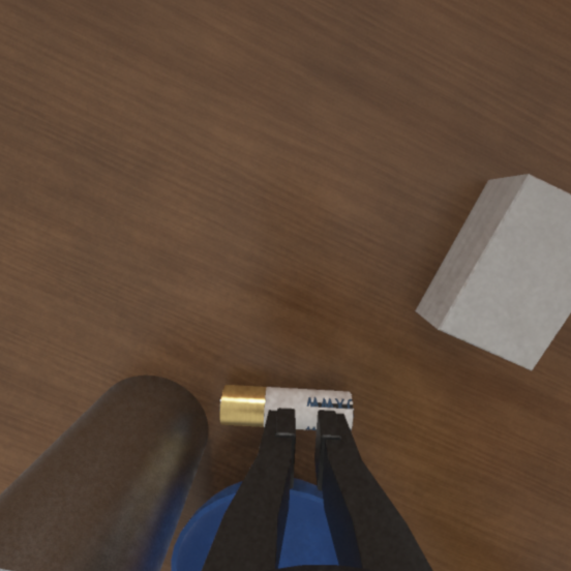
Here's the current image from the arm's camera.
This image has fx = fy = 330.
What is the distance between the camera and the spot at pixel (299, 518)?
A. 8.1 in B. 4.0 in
A.
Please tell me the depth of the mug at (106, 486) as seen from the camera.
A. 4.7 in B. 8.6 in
A.
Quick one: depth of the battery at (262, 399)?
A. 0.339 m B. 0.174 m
B.
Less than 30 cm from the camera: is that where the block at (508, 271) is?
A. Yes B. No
A.
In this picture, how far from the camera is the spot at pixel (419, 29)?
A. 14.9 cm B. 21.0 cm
A.
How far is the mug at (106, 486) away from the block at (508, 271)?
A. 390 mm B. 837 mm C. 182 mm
C.
